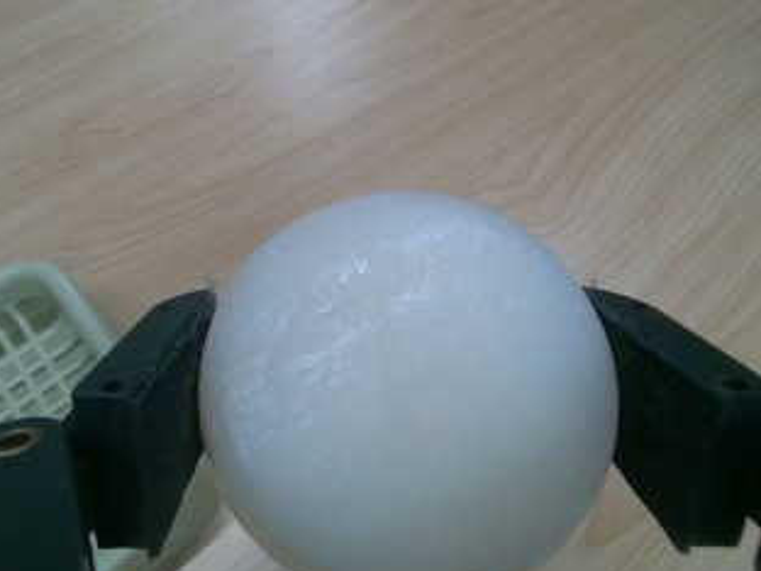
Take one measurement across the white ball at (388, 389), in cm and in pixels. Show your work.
Physical size ≈ 6.1 cm
Edge pixels: (201, 389), (615, 389)
Apparent size = 615 - 201 = 414 px
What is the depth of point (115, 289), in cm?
23.3
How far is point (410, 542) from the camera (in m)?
0.07
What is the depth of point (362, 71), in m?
0.29
